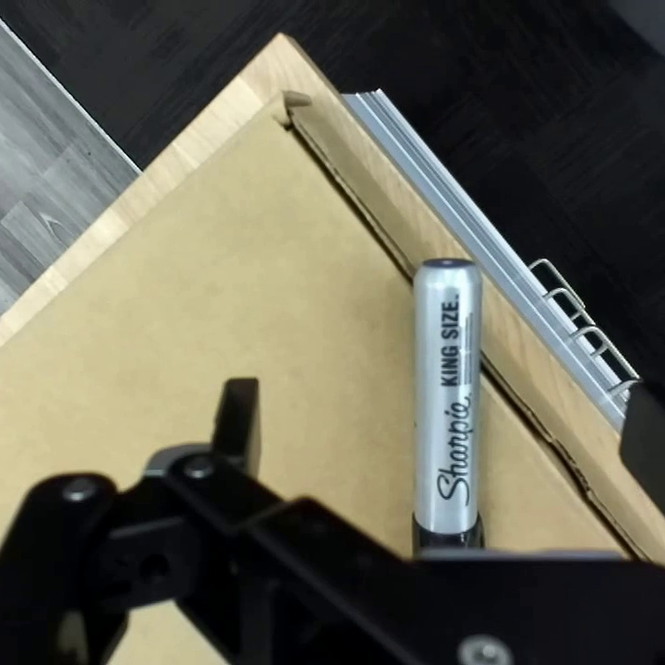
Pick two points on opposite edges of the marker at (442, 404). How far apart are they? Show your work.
Actual span ≈ 2.0 cm
Opposite edges: (415, 404), (478, 404)
Apparent span = 478 − 415 = 63 px
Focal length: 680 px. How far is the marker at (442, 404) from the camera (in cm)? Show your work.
Distance from the camera = focal length × actual span ÷ apparent span = 680 × 2.0 ÷ 63 = 21.6 cm
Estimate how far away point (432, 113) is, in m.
1.087
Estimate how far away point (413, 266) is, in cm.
22.3
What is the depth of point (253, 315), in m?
0.231
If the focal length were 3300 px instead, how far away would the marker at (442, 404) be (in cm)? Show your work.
Distance from the camera = focal length × actual span ÷ apparent span = 3300 × 2.0 ÷ 63 = 104.8 cm
